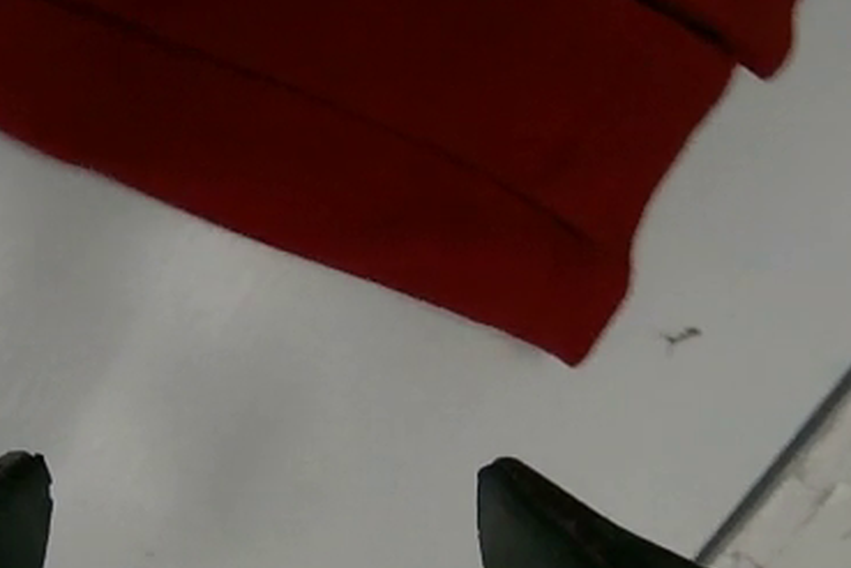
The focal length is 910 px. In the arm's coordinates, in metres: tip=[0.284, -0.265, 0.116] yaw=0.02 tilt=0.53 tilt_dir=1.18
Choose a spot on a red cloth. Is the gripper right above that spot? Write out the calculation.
Red cloth: at (409, 33)
Going straight down, the gripper lands at: (191, 270)
Gap right in the picture: about 0.055 m
Gap up in the picture: about 0.059 m
Picture right, in the arm's axes = (cos(yaw), sin(yaw)) = (cos(0.02), sin(0.02)) = (1.000, 0.020)
Picture up, in the arm's axes = (-sin(yaw), cos(yaw)) = (-0.020, 1.000)
Move = gap right * picture right + gap up * picture up = 0.055 * (1.000, 0.020) + 0.059 * (-0.020, 1.000) = (0.054, 0.060) m
Goal = tip + move = (0.284, -0.265) + (0.054, 0.060) = (0.338, -0.205) m
Distance to move = sqrt(0.054^2 + 0.060^2) = 0.081 m
Lined up (within 0.02 m)? 0.081 >= 0.02, so no
